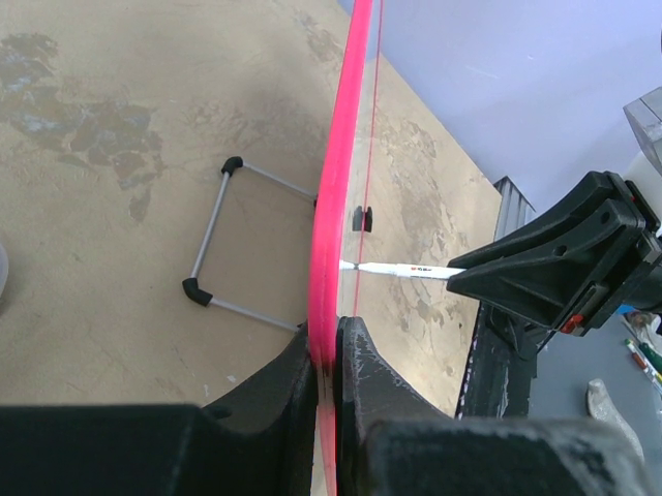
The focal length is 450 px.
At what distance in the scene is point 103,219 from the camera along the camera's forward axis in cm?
33.1

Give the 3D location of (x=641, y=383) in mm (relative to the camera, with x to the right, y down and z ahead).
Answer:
(629, 275, 848)

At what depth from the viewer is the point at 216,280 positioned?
36.7cm

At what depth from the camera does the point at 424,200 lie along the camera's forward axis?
635mm

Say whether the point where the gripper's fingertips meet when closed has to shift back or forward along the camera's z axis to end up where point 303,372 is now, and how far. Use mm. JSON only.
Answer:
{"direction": "back", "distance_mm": 52}

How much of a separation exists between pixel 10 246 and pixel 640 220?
381 millimetres

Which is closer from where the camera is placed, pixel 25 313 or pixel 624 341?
pixel 25 313

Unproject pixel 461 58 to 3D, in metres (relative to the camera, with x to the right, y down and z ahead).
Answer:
(0.230, -0.333, 0.766)

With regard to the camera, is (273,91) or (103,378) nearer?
(103,378)

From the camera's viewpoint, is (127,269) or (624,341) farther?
(624,341)

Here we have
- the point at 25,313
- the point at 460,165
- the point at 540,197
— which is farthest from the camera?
the point at 540,197

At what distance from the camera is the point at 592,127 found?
745 millimetres

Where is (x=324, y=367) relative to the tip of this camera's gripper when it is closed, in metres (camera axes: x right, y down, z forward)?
(-0.004, 0.002, -0.042)

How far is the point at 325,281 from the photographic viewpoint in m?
0.092

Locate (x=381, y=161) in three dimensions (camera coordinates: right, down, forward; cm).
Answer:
(6.9, -11.8, 60.6)

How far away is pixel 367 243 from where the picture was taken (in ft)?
1.674

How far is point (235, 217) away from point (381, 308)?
0.594ft

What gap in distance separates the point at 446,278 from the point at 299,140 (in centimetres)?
27.0

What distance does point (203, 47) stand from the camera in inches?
18.98

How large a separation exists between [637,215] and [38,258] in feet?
1.214

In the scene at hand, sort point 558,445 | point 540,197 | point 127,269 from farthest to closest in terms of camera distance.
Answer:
point 540,197
point 127,269
point 558,445

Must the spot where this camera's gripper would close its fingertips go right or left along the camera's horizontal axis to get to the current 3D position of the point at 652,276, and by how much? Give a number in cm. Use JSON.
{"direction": "right", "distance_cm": 20.2}

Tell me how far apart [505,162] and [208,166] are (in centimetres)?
63.1

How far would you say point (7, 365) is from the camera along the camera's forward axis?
260 millimetres

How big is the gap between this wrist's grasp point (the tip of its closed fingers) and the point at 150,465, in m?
0.118

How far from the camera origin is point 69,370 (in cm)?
27.6

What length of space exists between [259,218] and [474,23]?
552 millimetres
